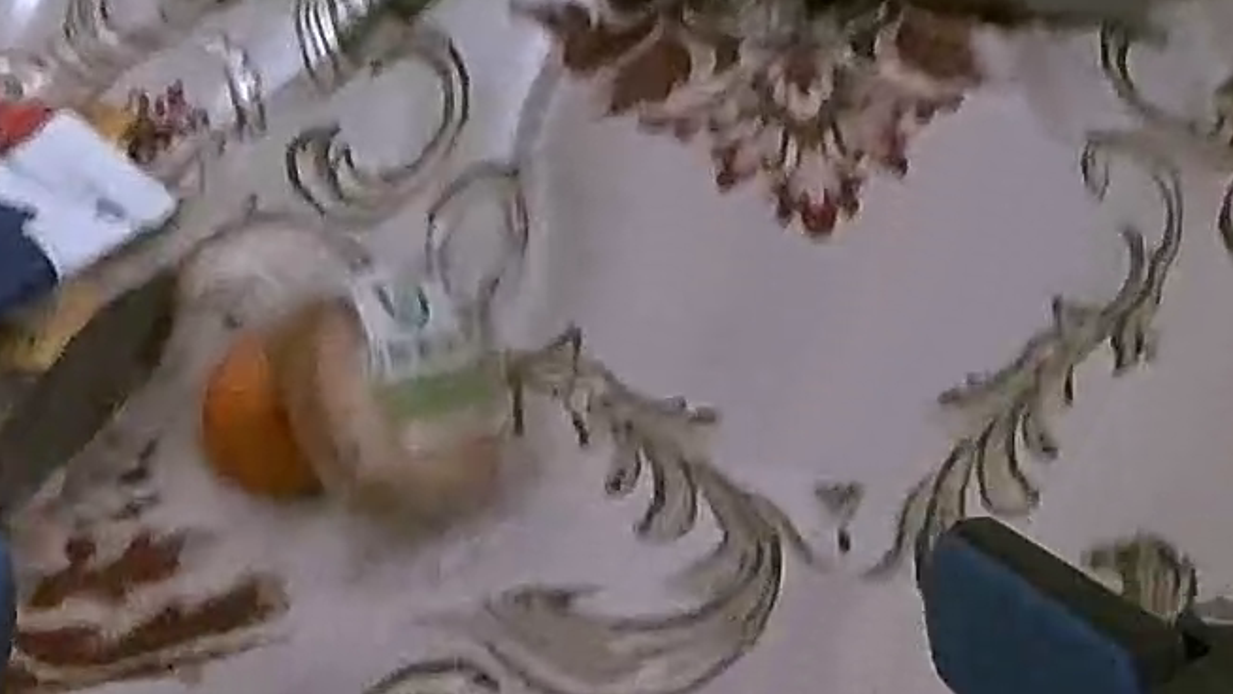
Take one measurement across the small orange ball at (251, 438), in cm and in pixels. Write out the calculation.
Real size ≈ 3.4 cm
Endpoints: (222, 355), (272, 498)
Apparent size = √((272 - 222)² + (498 - 355)²) = 151 px
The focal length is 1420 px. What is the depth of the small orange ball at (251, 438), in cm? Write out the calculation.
Distance from the camera = focal length × real size / apparent size = 1420 × 3.4 / 151 = 32.0 cm
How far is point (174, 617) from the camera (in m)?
0.272
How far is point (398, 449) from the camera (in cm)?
28.5
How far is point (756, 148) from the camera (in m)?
0.366
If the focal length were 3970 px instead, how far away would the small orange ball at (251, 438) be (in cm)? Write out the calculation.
Distance from the camera = focal length × real size / apparent size = 3970 × 3.4 / 151 = 89.4 cm
